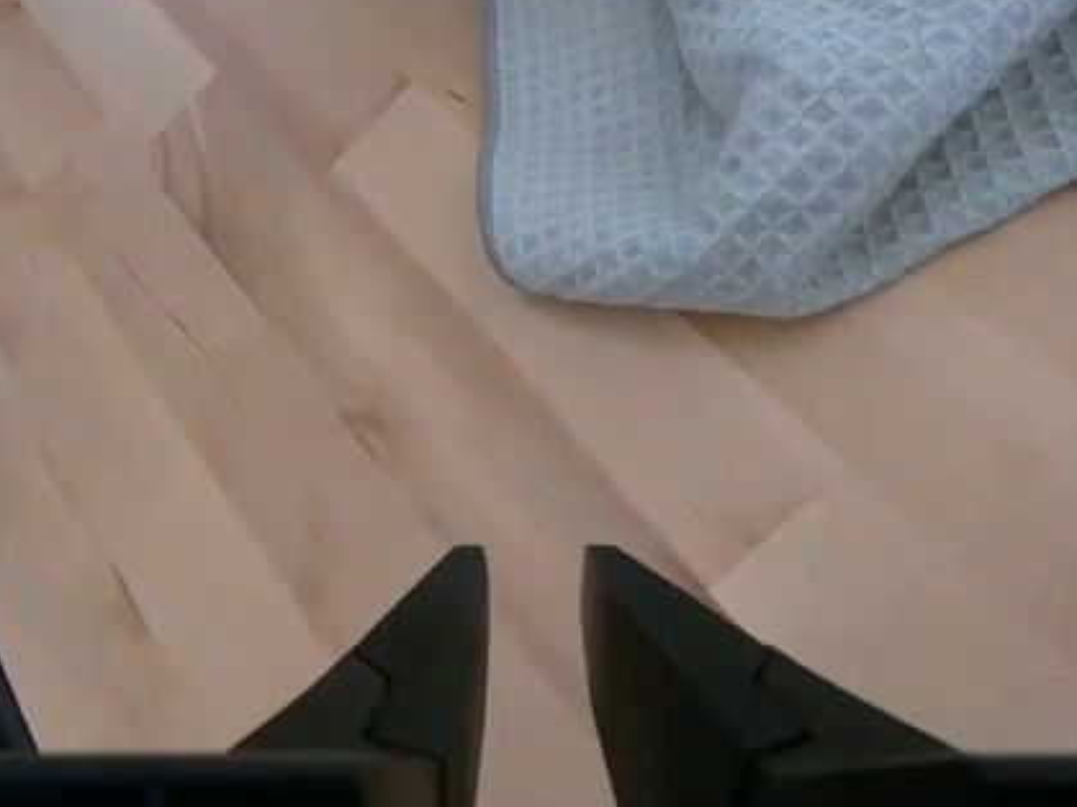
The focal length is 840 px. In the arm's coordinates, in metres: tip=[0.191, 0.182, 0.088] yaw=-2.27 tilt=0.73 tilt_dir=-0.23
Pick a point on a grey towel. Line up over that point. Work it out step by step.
Grey towel: pixel (772, 124)
Going straight down, the gripper lands at: (677, 622)
Error right in the image ≈ 0.034 m
Error up in the image ≈ 0.113 m
Image right, in the arm's axes = (cos(yaw), sin(yaw)) = (cos(-2.27), sin(-2.27)) = (-0.644, -0.765)
Image up, in the arm's axes = (-sin(yaw), cos(yaw)) = (0.765, -0.644)
Move = error right × image right + error up × image up = 0.034 × (-0.644, -0.765) + 0.113 × (0.765, -0.644) = (0.065, -0.099) m
Goal = tip + move = (0.191, 0.182) + (0.065, -0.099) = (0.256, 0.083) m
Length of the move = √(0.065² + (-0.099)²) = 0.118 m
Lined up to begin with (within 0.02 m)? 0.118 ≥ 0.02, so no
